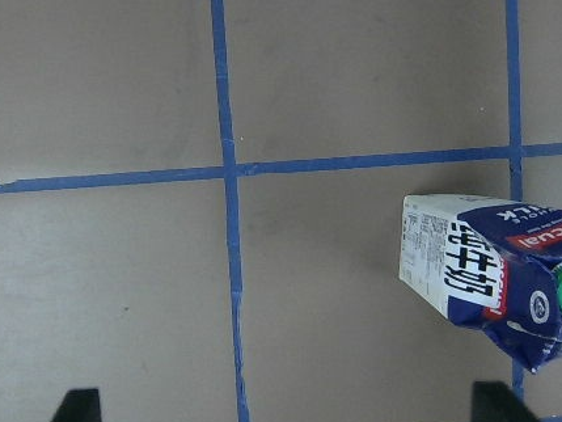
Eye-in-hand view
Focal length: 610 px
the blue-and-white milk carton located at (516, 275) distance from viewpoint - 37 cm
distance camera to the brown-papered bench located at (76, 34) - 47 cm
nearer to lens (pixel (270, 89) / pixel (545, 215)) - pixel (545, 215)
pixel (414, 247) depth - 48 cm
